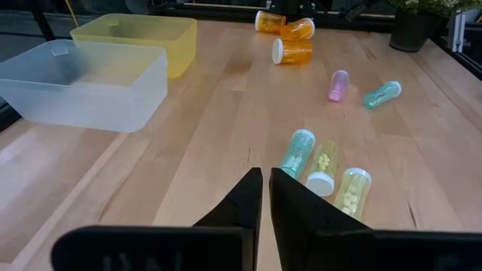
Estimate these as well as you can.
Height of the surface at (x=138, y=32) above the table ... 4.0 cm
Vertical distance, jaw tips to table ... 12.2 cm
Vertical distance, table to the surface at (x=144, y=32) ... 4.1 cm
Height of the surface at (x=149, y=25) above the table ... 5.3 cm
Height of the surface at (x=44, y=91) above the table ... 5.6 cm
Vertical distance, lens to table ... 20.8 cm
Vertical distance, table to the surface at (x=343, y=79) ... 2.6 cm
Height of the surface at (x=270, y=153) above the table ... 0.0 cm
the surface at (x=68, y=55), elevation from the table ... 4.8 cm
